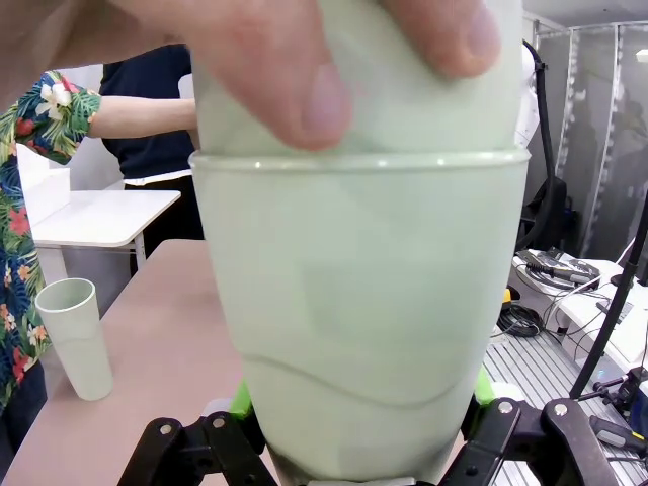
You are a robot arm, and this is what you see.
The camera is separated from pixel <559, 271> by 1025 mm.
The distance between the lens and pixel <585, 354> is 748 mm.
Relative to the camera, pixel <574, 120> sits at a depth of 2745 mm.
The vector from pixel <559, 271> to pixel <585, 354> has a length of 353 mm.
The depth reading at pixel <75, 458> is 325 mm.
